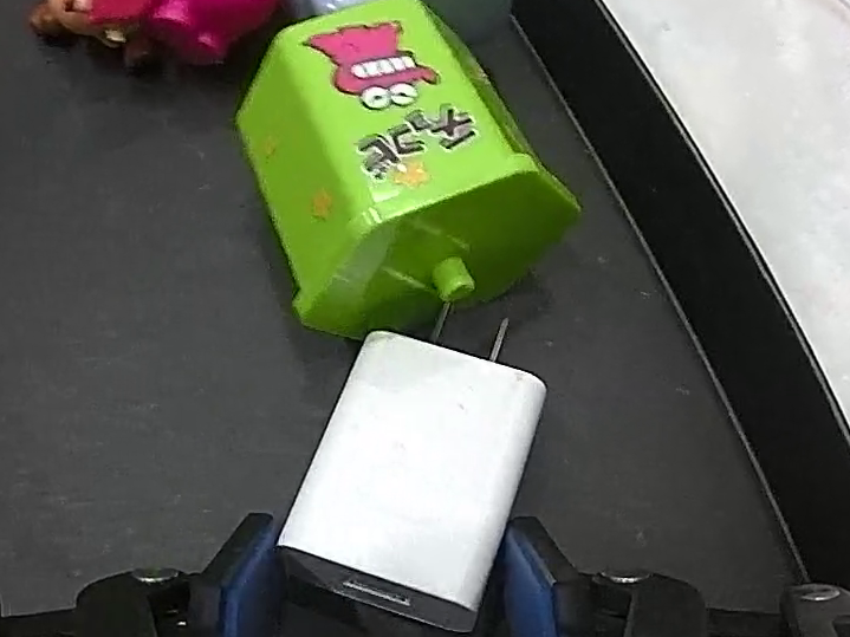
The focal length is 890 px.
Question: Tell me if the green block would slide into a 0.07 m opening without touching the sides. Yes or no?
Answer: Yes

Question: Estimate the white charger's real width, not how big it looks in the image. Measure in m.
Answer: 0.031

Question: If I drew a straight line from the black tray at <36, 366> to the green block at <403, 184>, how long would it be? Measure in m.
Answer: 0.094

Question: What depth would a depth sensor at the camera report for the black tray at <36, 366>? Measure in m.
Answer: 0.182

